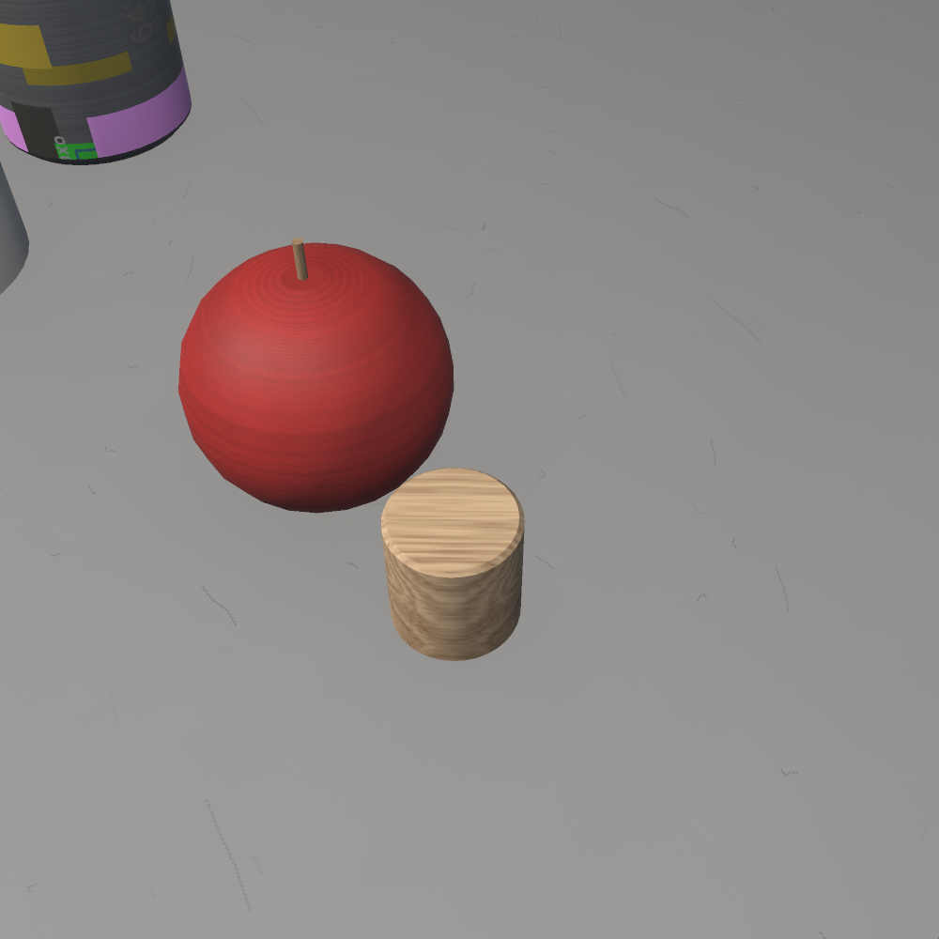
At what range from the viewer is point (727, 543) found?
0.917 feet

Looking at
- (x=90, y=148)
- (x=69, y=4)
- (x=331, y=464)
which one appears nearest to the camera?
(x=331, y=464)

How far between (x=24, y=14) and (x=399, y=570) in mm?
257

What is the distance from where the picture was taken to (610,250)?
36.8 cm

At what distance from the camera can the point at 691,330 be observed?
1.111 feet

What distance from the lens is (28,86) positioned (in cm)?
38.2

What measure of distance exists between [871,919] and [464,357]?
19.1cm

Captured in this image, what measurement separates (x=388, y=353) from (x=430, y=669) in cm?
7.6

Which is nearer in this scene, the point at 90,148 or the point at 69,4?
the point at 69,4

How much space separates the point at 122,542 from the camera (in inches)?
11.09

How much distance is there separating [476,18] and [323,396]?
0.318m

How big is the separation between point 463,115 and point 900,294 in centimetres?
18.7

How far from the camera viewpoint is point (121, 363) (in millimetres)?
330

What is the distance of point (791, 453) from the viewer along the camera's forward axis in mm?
301

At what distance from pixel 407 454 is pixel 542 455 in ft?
0.180

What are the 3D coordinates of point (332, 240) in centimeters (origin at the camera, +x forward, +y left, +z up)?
(37.4, 4.8, 8.1)

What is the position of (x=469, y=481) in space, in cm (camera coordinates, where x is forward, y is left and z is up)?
(24.7, 0.0, -0.3)

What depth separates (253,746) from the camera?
0.790 ft

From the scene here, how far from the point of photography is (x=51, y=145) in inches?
15.71

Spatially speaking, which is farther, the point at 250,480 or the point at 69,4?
the point at 69,4

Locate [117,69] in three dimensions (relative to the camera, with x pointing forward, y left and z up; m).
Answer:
(0.385, 0.128, 0.145)

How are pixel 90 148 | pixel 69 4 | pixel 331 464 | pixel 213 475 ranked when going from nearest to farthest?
pixel 331 464 → pixel 213 475 → pixel 69 4 → pixel 90 148

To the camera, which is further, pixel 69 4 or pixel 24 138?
pixel 24 138
